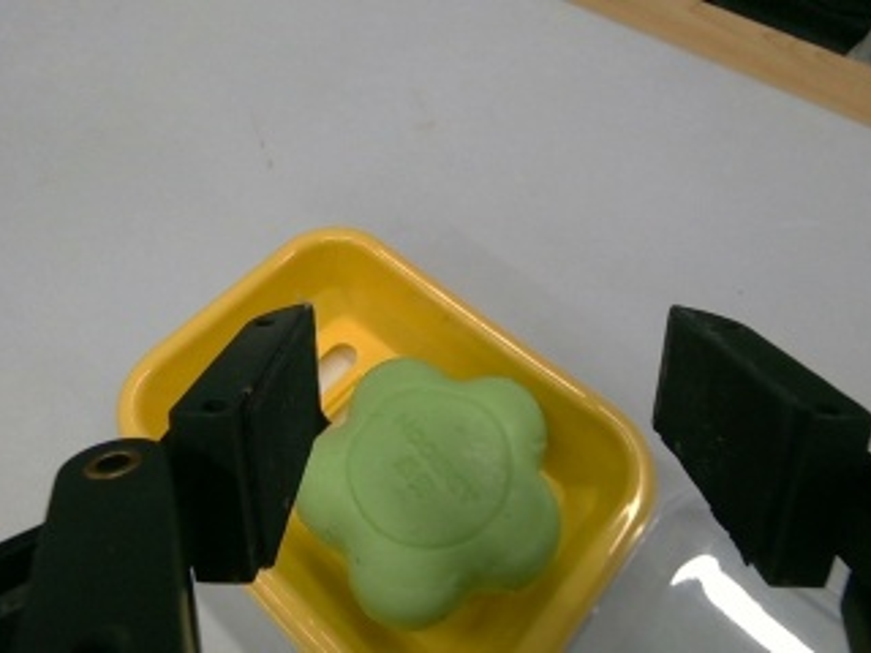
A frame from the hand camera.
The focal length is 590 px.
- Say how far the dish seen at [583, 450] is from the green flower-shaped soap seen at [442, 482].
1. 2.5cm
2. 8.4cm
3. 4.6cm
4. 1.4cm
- 3. 4.6cm
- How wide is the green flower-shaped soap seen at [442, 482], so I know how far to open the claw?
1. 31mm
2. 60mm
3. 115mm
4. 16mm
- 2. 60mm
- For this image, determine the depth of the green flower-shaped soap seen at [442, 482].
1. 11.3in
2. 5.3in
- 2. 5.3in
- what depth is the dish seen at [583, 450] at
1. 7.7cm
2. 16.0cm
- 2. 16.0cm
